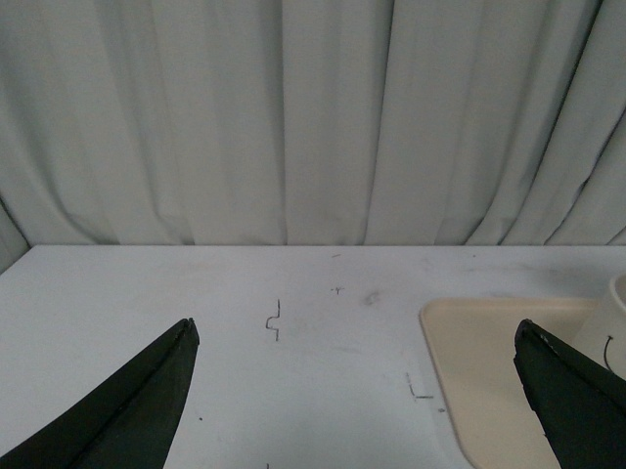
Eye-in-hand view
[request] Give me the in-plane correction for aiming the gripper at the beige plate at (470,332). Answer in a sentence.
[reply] Adjust 175mm to the right and 250mm down.
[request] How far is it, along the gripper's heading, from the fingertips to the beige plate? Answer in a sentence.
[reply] I'd say 260mm.
